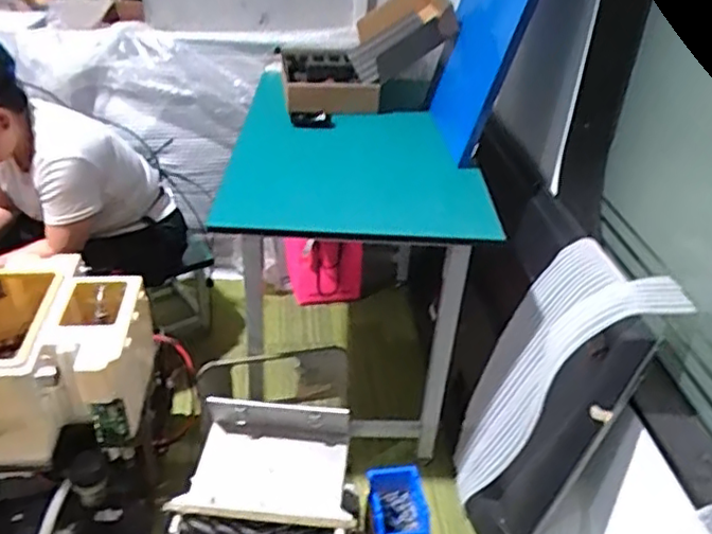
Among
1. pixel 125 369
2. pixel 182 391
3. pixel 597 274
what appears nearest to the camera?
pixel 125 369

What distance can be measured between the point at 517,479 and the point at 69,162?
3.981 feet

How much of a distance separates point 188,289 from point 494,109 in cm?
129.1

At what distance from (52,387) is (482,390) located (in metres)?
0.925

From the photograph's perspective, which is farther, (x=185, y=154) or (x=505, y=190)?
(x=185, y=154)

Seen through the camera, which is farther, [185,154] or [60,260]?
[185,154]

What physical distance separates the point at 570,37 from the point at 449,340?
72.2 centimetres

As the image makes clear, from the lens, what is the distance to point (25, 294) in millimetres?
1381

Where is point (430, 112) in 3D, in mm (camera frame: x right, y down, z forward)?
(203, -419, 1809)

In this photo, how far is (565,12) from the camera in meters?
1.436

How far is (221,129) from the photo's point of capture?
2.189 m

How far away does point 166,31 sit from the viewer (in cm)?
195.5

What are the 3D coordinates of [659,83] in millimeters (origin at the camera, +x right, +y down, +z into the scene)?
(641, -388, 1408)

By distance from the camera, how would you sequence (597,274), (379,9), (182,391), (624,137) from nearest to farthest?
(597,274)
(624,137)
(182,391)
(379,9)

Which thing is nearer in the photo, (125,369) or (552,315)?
(125,369)

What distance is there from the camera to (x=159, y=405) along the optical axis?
1644 millimetres

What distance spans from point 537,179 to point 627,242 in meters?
0.248

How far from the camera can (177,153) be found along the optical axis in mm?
2038

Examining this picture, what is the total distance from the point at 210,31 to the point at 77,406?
120.9 centimetres

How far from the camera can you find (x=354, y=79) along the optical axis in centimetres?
187.6

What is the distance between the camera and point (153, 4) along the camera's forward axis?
183.5 centimetres

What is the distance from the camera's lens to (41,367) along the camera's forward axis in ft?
3.856

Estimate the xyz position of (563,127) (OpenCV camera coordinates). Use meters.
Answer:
(0.472, -0.317, 1.518)
